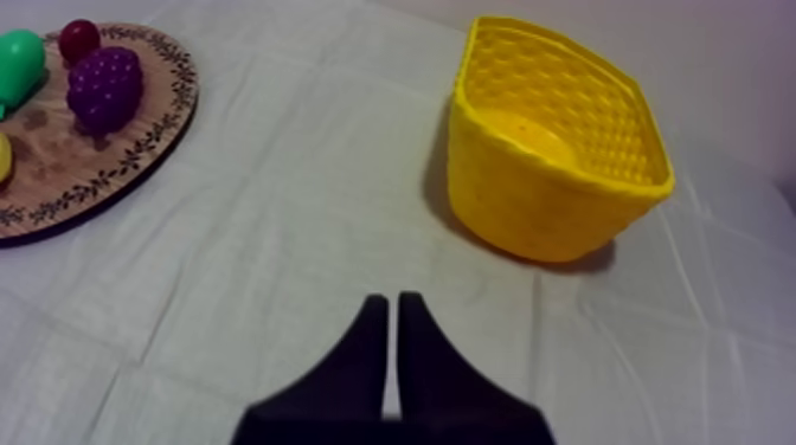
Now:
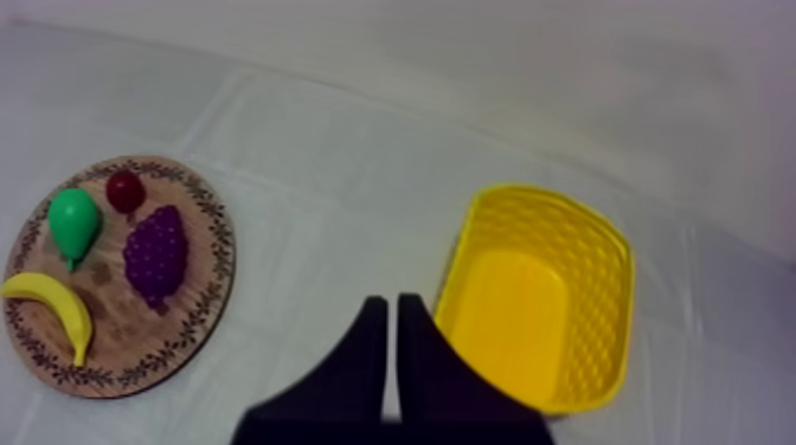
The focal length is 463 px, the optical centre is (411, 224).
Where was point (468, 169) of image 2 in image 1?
[449, 52]
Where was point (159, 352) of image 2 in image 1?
[90, 182]
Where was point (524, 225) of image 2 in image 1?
[521, 76]
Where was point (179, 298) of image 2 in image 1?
[125, 132]
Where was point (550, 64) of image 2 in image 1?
out of view
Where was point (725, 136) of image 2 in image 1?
[697, 31]
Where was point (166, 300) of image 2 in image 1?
[109, 136]
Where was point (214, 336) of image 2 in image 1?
[164, 169]
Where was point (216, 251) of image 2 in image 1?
[176, 88]
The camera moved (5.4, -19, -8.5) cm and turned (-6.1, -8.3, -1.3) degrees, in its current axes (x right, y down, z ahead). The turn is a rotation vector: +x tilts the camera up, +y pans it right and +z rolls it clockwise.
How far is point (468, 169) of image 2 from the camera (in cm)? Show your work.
In image 1: (449, 52)
Lens distortion: too large to triangulate
Estimated depth ≈ 57.4 cm
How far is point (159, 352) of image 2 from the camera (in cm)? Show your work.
In image 1: (90, 182)
Lens distortion: too large to triangulate
Estimated depth ≈ 38.8 cm
